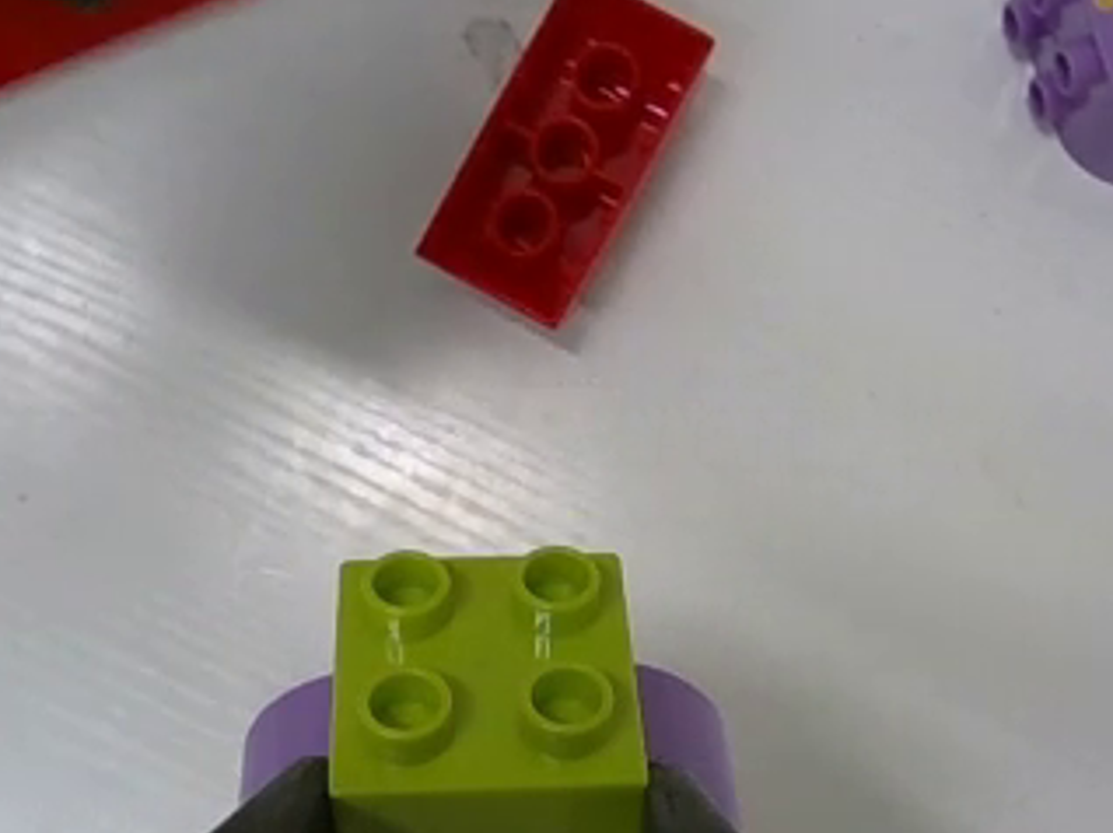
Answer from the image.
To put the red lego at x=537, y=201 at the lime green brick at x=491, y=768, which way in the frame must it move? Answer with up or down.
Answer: Down.
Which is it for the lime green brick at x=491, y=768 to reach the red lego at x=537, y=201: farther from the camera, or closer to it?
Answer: Farther.
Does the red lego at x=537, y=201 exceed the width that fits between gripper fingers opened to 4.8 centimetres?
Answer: No.
